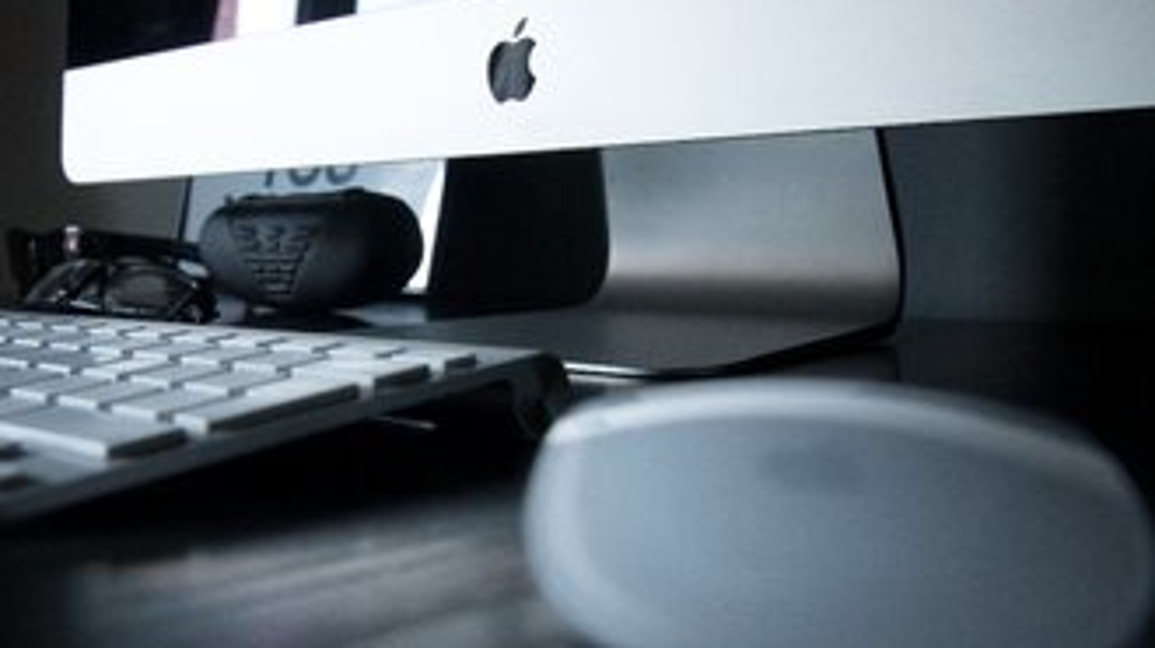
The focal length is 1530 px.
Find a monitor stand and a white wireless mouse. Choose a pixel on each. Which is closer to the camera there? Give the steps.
Monitor stand: pixel (666, 257), depth ≈ 62.9 cm
White wireless mouse: pixel (841, 541), depth ≈ 25.3 cm
Depths: 25.3 < 62.9
Closer to the camera: white wireless mouse
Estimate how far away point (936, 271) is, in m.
0.713
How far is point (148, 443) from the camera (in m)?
0.336
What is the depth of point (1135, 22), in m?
0.392
